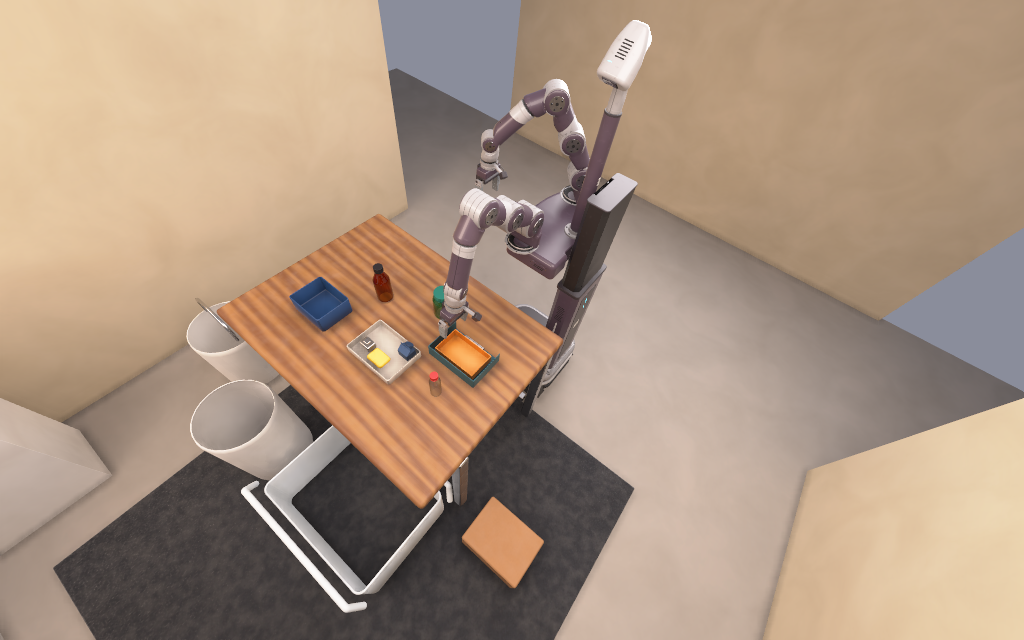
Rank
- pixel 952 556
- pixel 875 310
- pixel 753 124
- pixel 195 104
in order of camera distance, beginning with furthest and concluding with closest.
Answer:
pixel 875 310, pixel 753 124, pixel 195 104, pixel 952 556

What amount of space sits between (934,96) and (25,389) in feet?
15.490

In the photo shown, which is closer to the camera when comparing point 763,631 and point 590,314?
point 763,631

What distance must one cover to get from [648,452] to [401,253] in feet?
5.528

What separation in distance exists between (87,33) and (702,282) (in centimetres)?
341.1

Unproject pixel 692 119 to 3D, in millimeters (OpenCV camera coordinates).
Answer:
(1344, -1493, 2831)

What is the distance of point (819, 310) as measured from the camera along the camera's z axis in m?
2.897

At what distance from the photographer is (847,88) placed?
223.5cm

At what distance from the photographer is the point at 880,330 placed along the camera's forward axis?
2.844m

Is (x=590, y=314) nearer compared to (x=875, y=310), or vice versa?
(x=590, y=314)

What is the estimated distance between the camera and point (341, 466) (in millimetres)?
1901

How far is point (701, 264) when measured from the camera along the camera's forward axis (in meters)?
3.053

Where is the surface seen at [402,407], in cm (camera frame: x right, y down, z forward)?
(-37.6, 30.0, 130.5)

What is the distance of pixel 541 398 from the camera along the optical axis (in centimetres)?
224.4

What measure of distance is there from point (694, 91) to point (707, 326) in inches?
66.11

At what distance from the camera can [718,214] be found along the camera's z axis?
3.143 metres

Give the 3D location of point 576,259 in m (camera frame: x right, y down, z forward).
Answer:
(0.240, -0.225, 1.417)

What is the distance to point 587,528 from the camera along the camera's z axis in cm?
185.7

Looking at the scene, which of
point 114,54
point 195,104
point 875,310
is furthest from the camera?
point 875,310

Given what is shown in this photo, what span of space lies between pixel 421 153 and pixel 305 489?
2.903 m

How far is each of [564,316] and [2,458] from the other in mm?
2177

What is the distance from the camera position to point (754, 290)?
2947 millimetres

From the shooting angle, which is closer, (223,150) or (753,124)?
(223,150)
